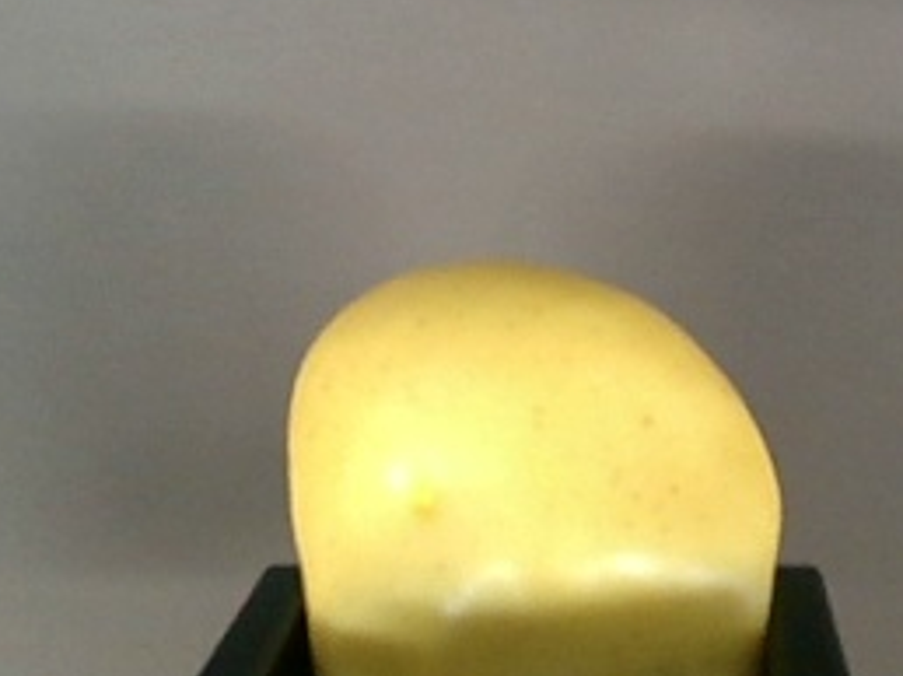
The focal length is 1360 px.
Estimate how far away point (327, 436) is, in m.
0.135
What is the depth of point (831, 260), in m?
0.251
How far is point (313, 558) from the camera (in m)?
0.135
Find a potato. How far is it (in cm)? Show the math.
Location: (526, 537)
Opposite edges: (313, 635), (761, 635)
Size in pixels = 761 - 313 = 448 px
Physical size ≈ 4.4 cm
Depth = focal length · physical size / size in pixels = 1360 · 4.4 / 448 = 13.4 cm
